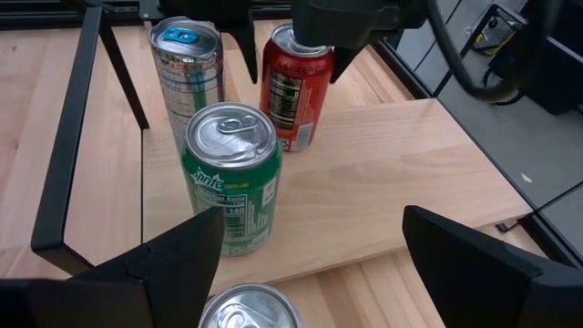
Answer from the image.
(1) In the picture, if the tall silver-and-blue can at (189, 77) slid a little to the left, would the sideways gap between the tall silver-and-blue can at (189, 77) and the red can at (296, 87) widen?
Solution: yes
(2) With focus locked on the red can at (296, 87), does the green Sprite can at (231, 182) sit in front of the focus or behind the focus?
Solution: in front of the focus
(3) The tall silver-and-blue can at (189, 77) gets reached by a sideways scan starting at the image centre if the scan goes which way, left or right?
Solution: left
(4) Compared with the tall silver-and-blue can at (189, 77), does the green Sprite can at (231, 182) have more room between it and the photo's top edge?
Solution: yes
